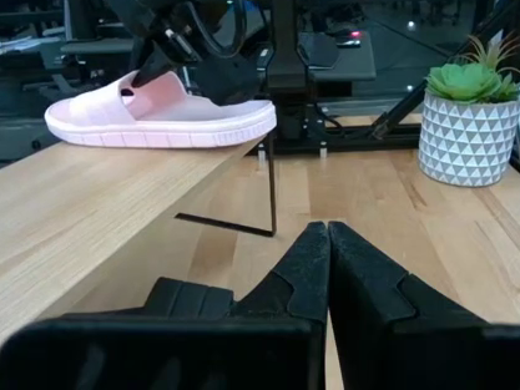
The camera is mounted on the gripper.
> If this photo were flipped left-to-right, would the potted plant at (470, 105) appear to the right or left of the pale pink slide at (102, 127)?
Left.
> If the potted plant at (470, 105) and the pale pink slide at (102, 127) swapped places, would the potted plant at (470, 105) end up farther left in the picture?
Yes.
